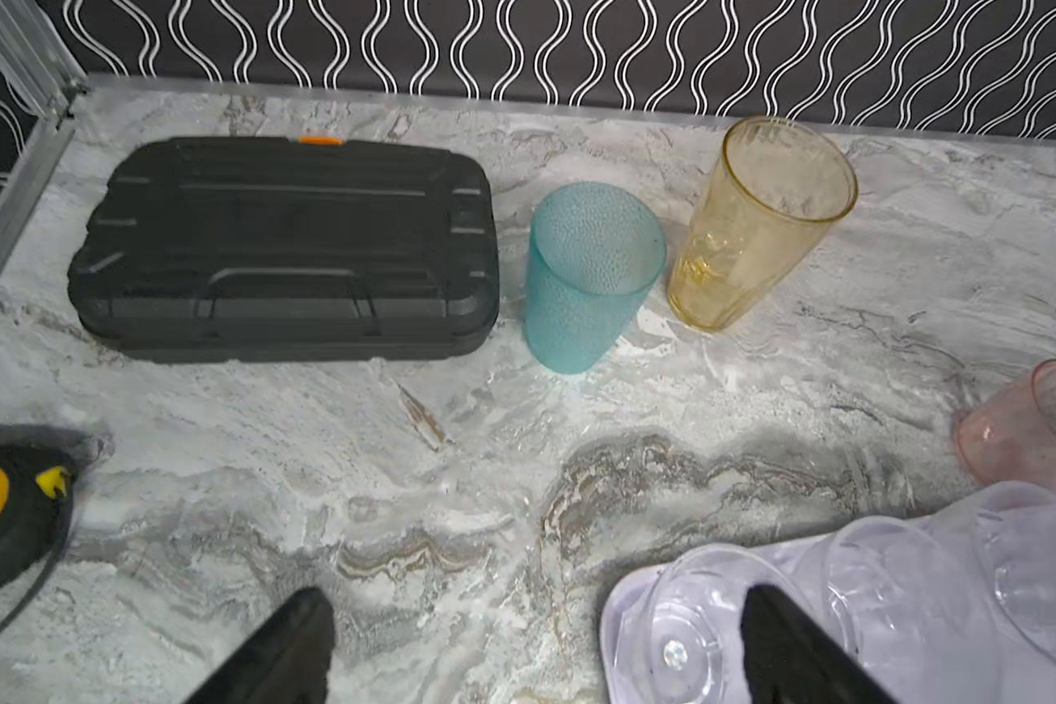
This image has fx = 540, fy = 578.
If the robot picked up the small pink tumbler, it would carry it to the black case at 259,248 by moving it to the left in the frame.
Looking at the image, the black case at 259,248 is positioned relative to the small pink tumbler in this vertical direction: up.
